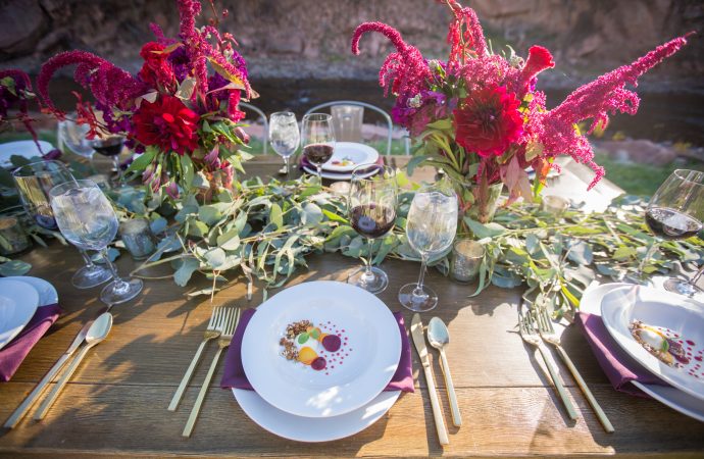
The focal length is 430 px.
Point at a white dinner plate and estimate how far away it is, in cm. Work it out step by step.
Location: (312, 423)
Endpoints: (241, 407), (380, 417)
Apparent span = √((380 - 241)² + (417 - 407)²) = 139 px
Physical span ≈ 17.7 cm
Distance = focal length × physical span / apparent span = 430 × 17.7 / 139 = 54.8 cm
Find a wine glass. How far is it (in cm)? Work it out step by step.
Location: (429, 238)
Endpoints: (415, 311), (440, 182)
Apparent span = √((440 - 415)² + (311 - 182)²) = 131 px
Physical span ≈ 20.9 cm
Distance = focal length × physical span / apparent span = 430 × 20.9 / 131 = 68.6 cm
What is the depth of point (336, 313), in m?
0.690
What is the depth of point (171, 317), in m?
0.719
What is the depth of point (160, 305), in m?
0.744
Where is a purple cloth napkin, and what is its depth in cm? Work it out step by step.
Location: (243, 383)
Endpoints: (224, 358), (410, 362)
Apparent span = √((410 - 224)² + (362 - 358)²) = 186 px
Physical span ≈ 25.6 cm
Distance = focal length × physical span / apparent span = 430 × 25.6 / 186 = 59.2 cm
